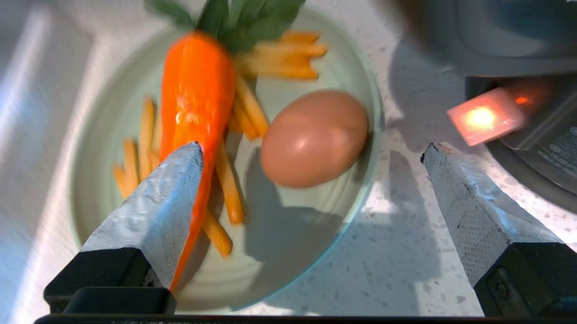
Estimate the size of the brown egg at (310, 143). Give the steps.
Real size: about 6.1 cm
Endpoints: (273, 181), (355, 99)
Apparent size = sqrt((355 - 273)^2 + (181 - 99)^2) = 116 px
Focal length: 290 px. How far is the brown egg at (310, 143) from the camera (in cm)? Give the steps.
Distance from the camera = focal length * real size / apparent size = 290 * 6.1 / 116 = 15.2 cm
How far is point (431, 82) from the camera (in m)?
0.173
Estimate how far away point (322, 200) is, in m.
0.162
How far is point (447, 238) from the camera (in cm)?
14.2
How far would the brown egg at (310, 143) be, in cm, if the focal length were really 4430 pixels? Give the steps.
Distance from the camera = focal length * real size / apparent size = 4430 * 6.1 / 116 = 233.0 cm
